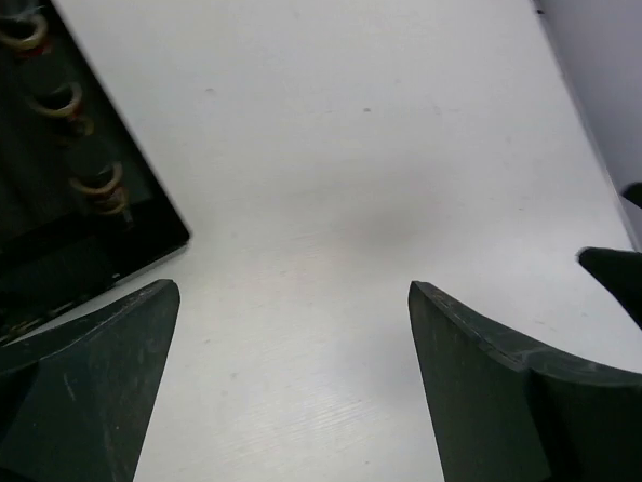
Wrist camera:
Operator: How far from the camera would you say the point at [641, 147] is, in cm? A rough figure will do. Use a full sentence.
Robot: In camera coordinates, the point at [641, 147] has a depth of 69 centimetres.
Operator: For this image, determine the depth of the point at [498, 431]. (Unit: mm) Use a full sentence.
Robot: The point at [498, 431] has a depth from the camera of 81 millimetres.
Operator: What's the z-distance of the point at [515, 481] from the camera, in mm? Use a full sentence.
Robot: Seen from the camera, the point at [515, 481] lies at a depth of 77 millimetres.
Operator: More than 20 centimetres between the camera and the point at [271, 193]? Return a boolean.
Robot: true
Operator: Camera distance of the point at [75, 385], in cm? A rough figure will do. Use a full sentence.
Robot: From where the picture was taken, the point at [75, 385] is about 9 centimetres away.
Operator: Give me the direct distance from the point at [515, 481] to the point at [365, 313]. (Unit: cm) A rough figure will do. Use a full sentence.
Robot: The point at [515, 481] and the point at [365, 313] sit about 43 centimetres from each other.
